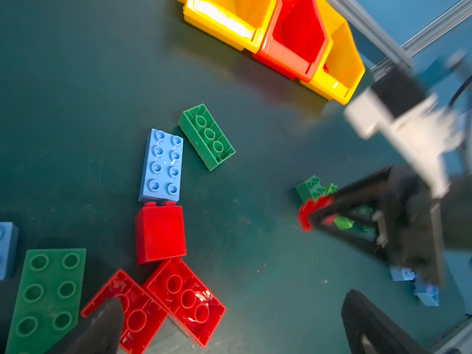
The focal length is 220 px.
If you stood facing the lens, would the green brick located at [44, 318] be on your right compared to the light blue brick located at [161, 177]? Answer: Yes.
Scanning this photo from top to bottom, which do you reach first, the green brick located at [44, 318] or the light blue brick located at [161, 177]? Answer: The light blue brick.
Seen by the camera, which item is not farther left, the green brick located at [44, 318] or the light blue brick located at [161, 177]? Answer: The light blue brick.
With a dark bar growing down from the image's top, would the light blue brick located at [161, 177] stay uncovered longer than the green brick located at [44, 318]? Answer: No.
